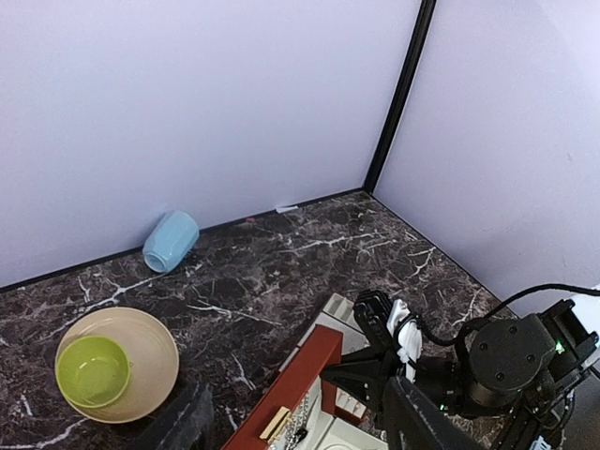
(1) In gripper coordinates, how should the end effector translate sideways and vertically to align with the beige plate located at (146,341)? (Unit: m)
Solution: left: 0.235 m; down: 0.265 m
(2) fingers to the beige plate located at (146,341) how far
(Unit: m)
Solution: 0.450 m
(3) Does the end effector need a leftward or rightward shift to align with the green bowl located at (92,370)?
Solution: left
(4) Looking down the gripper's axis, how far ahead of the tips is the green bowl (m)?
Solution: 0.196 m
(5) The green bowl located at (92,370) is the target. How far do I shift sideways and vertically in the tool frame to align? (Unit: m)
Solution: left: 0.299 m; down: 0.263 m
